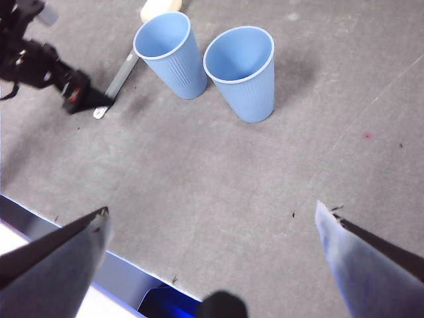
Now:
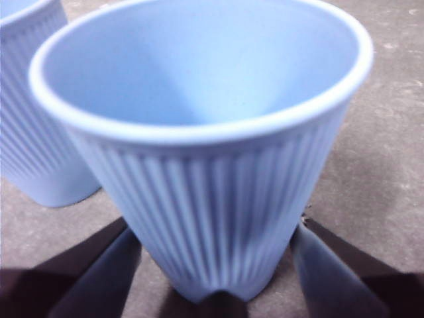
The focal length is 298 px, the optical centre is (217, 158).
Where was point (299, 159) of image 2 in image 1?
[264, 77]
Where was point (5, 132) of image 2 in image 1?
[181, 73]
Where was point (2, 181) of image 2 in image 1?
[161, 91]
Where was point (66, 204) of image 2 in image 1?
[194, 96]
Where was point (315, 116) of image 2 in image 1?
[265, 70]
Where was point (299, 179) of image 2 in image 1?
[266, 80]
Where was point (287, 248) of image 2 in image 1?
[278, 101]
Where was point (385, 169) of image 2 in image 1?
[320, 67]
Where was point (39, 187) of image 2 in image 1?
[186, 90]
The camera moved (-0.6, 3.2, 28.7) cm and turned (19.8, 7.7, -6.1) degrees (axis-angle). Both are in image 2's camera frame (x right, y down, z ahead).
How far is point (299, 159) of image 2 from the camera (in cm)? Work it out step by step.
In image 1: (264, 77)
Lens distortion: small
With the camera's turn undone = (264, 77) rotated by (-19.8, -7.7, 6.1) degrees = (225, 185)
Shift in x = 225 − 299 = -74 px
Pixels from centre = 225 − 217 = 8 px
Depth = (focal length × move right − pixels from centre × move ahead) / shift = (298 × (-0.6) − 8 × 28.7) / (-74) = (-178.8 − 229.6) / (-74) = -408.4 / (-74) = 5.5 cm
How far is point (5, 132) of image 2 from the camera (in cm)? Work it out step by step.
In image 1: (181, 73)
Lens distortion: small
With the camera's turn undone = (181, 73) rotated by (-19.8, -7.7, 6.1) degrees = (145, 172)
Shift in x = 145 − 5 = 140 px
Pixels from centre = 145 − 217 = -72 px
Depth = (focal length × move right − pixels from centre × move ahead) / shift = (298 × (-0.6) − (-72) × 28.7) / 140 = (-178.8 − (-2066.4)) / 140 = 1887.6 / 140 = 13.5 cm
